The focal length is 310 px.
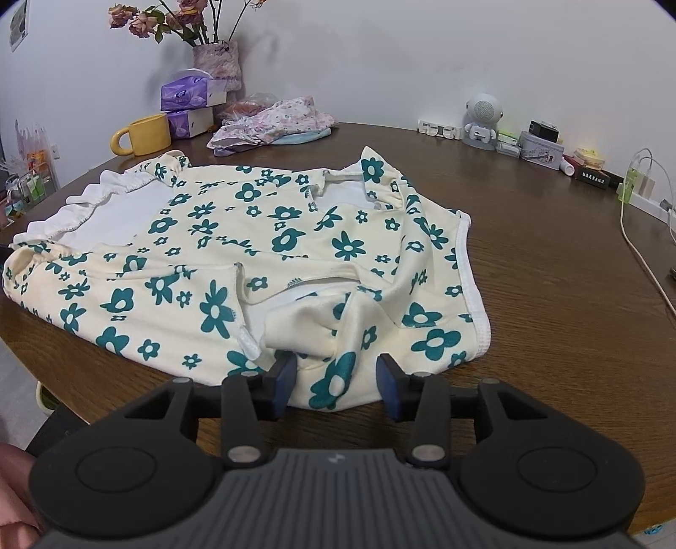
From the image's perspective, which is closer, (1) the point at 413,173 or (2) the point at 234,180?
(2) the point at 234,180

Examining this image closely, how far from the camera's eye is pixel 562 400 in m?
0.155

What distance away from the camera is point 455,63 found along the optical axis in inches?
22.75

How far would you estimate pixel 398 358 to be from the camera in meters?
0.156

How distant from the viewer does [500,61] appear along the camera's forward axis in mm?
535

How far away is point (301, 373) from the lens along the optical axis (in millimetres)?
145

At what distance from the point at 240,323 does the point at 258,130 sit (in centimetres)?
47.3

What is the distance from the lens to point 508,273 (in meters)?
0.254

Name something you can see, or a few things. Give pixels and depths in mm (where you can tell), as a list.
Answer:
- white astronaut figurine (482, 120): 599 mm
- charging cable (640, 256)

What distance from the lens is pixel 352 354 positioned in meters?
0.145

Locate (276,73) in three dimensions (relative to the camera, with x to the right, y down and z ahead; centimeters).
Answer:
(-16.7, -58.2, 70.7)

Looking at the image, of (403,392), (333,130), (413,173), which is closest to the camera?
(403,392)

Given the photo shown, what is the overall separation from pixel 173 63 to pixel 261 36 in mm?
341

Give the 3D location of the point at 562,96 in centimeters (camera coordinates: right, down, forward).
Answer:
(55.1, -46.9, 52.1)

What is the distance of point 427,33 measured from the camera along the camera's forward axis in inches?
21.60

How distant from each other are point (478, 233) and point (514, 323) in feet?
0.430

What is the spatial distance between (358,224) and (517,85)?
0.656 metres

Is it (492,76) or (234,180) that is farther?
(492,76)
